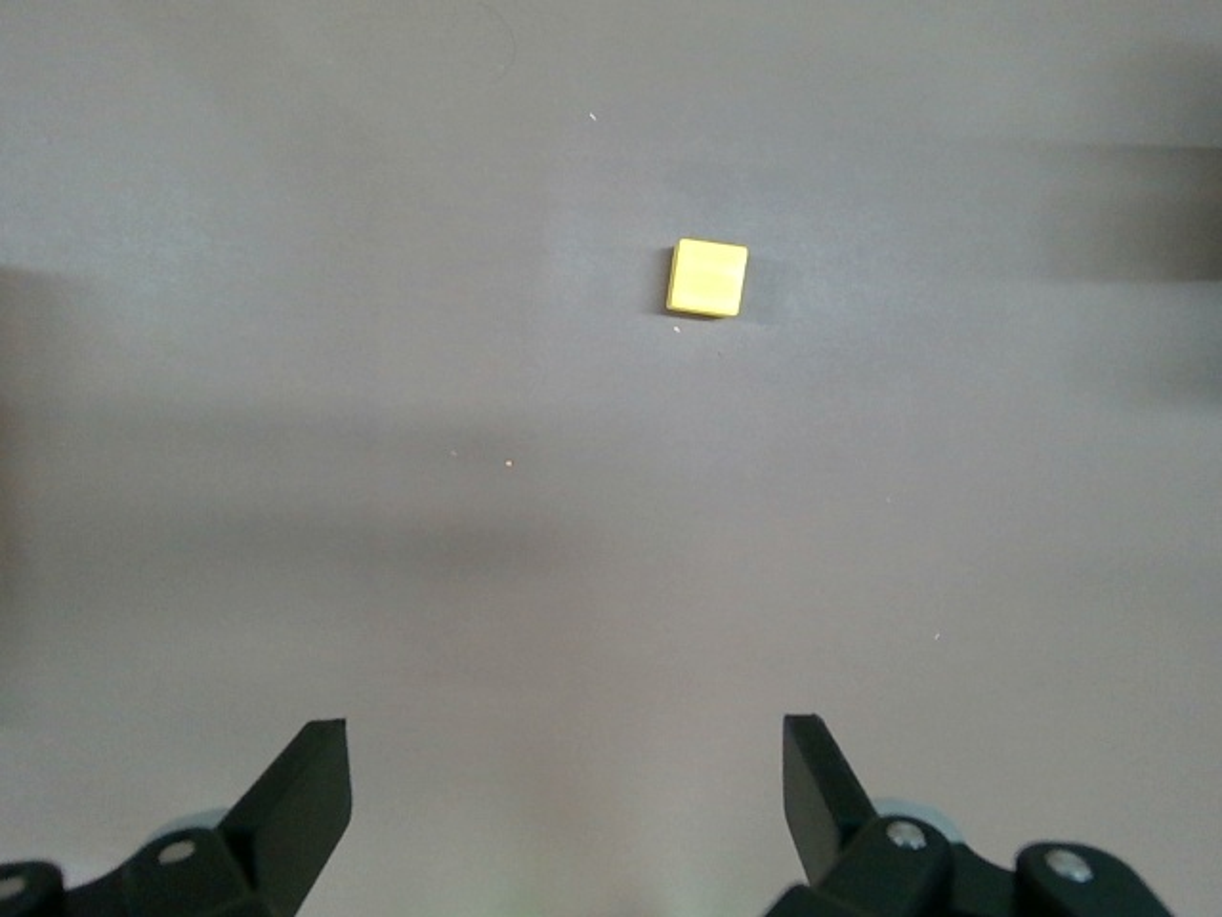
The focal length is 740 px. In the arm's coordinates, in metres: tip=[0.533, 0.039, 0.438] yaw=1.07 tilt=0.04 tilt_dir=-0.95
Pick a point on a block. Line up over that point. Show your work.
Block: pixel (707, 279)
Going straight down, the gripper lands at: (606, 452)
Gap right in the image ≈ 0.077 m
Gap up in the image ≈ 0.132 m
Image right, in the arm's axes = (cos(yaw), sin(yaw)) = (cos(1.07), sin(1.07)) = (0.480, 0.877)
Image up, in the arm's axes = (-sin(yaw), cos(yaw)) = (-0.877, 0.480)
Move = gap right × image right + gap up × image up = 0.077 × (0.480, 0.877) + 0.132 × (-0.877, 0.480) = (-0.079, 0.131) m
Target = tip + move = (0.533, 0.039) + (-0.079, 0.131) = (0.454, 0.170) m
Distance to move = √((-0.079)² + 0.131²) = 0.153 m
Lined up before moving (within 0.02 m)? 0.153 ≥ 0.02, so no
